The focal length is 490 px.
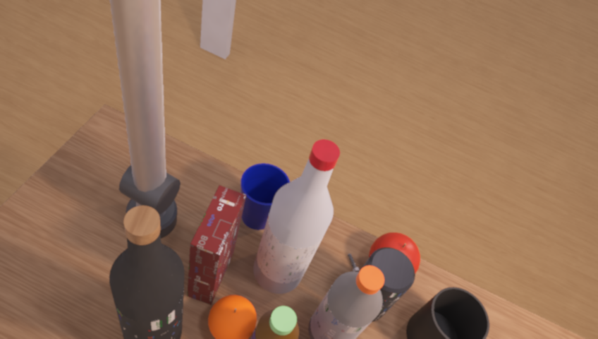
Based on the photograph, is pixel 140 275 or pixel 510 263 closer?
pixel 140 275

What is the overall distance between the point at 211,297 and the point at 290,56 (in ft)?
5.771

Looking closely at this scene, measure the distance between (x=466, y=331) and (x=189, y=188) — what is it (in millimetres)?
479

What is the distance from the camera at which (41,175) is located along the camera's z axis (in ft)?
2.520

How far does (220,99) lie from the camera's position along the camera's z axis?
6.715ft

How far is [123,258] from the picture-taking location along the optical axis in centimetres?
48.6

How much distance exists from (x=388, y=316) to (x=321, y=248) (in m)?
0.145

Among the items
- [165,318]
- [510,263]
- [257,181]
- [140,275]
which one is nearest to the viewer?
[140,275]

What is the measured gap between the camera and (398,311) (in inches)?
29.82

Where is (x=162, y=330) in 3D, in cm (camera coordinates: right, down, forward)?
(-15.6, 18.3, 56.5)

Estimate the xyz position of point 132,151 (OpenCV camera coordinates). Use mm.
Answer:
(-200, -22, 596)

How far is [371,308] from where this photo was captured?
59.1 cm

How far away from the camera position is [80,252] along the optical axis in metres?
0.710

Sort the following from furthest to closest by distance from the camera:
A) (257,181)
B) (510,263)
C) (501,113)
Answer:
(501,113), (510,263), (257,181)

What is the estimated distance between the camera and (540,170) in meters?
2.188

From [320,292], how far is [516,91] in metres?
2.111

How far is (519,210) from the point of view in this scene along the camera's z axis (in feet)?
6.655

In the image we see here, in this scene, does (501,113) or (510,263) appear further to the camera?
(501,113)

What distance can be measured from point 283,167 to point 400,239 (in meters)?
1.186

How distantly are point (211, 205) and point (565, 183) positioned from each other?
2.016 metres

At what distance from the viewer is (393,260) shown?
665 mm

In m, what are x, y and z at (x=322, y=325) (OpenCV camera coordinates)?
(0.031, 0.205, 0.651)
